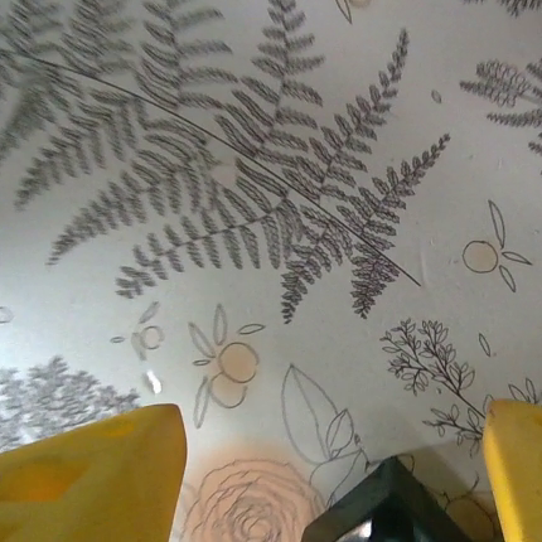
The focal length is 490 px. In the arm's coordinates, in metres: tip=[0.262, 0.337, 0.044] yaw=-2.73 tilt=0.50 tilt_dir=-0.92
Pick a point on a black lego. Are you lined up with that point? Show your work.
Black lego: at (382, 511)
Where the gripper would land: (349, 385)
Error right in the image ≈ 0.008 m
Error up in the image ≈ -0.023 m
Image right, in the arm's axes = (cos(yaw), sin(yaw)) = (cos(-2.73), sin(-2.73)) = (-0.916, -0.400)
Image up, in the arm's axes = (-sin(yaw), cos(yaw)) = (0.400, -0.916)
Move = error right × image right + error up × image up = 0.008 × (-0.916, -0.400) + (-0.023) × (0.400, -0.916) = (-0.017, 0.018) m
New position = tip + move = (0.262, 0.337) + (-0.017, 0.018) = (0.245, 0.355) m
Length of the move = √((-0.017)² + 0.018²) = 0.025 m
Lined up (within 0.02 m)? 0.025 ≥ 0.02, so no
